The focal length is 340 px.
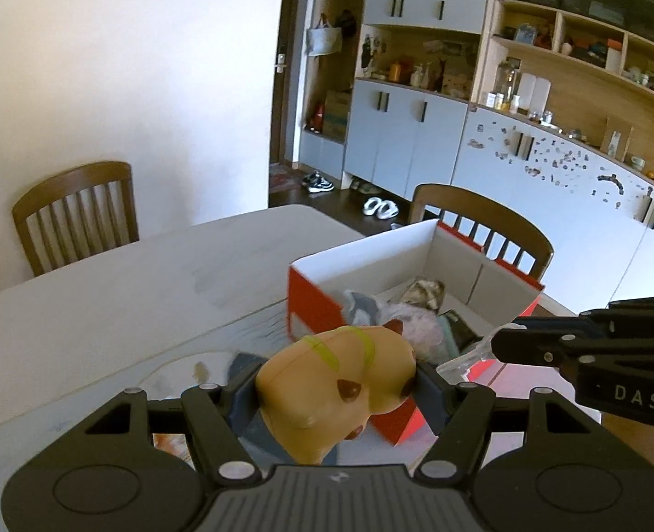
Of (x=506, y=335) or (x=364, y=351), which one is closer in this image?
(x=364, y=351)

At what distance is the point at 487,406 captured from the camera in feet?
0.275

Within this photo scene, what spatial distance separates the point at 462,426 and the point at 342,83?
3092 mm

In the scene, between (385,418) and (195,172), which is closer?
(385,418)

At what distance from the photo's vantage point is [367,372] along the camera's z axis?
124 millimetres

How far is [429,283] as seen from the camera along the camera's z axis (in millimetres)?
487

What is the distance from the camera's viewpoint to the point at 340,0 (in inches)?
98.33

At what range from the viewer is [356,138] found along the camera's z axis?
8.543ft

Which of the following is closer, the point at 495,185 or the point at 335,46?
the point at 495,185

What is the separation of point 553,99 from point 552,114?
0.355 feet

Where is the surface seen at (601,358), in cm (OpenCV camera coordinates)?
(10.4, 3.3, 9.7)

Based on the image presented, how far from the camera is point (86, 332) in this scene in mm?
396

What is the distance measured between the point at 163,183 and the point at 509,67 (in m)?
2.098

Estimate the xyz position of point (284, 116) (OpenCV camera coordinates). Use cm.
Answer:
(-41.4, -143.4, 308.6)

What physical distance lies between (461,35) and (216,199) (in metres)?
1.842

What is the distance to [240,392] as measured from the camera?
0.110 metres

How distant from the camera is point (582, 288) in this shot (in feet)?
5.148
